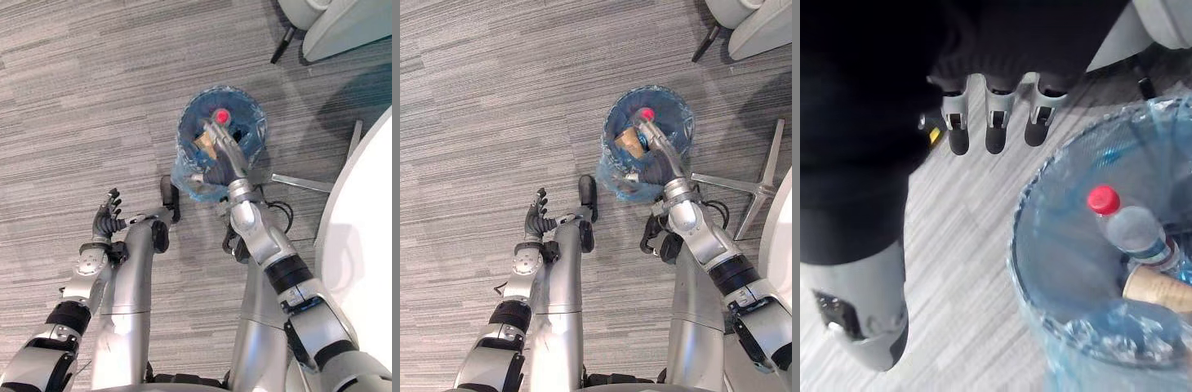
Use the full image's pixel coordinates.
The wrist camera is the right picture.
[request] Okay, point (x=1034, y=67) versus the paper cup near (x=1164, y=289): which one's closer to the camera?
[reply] Point (x=1034, y=67).
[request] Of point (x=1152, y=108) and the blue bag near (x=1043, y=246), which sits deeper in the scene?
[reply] The blue bag near (x=1043, y=246).
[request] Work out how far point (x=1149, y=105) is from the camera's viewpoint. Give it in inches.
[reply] 9.1 in.
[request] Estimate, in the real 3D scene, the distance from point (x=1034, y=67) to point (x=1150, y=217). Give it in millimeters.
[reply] 268 mm.
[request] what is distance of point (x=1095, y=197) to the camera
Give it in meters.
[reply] 0.260 m.
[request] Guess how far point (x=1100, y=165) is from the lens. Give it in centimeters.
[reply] 28.2 cm.
